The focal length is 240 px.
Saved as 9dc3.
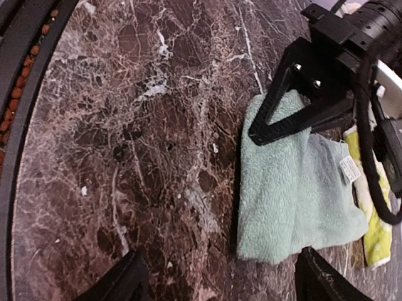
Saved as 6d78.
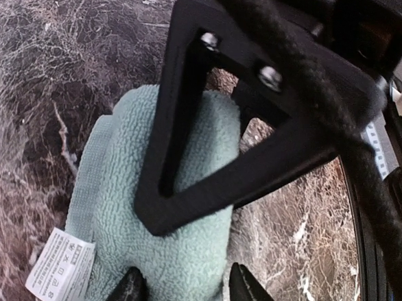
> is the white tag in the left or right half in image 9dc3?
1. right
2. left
1. right
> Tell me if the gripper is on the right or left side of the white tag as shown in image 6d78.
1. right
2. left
1. right
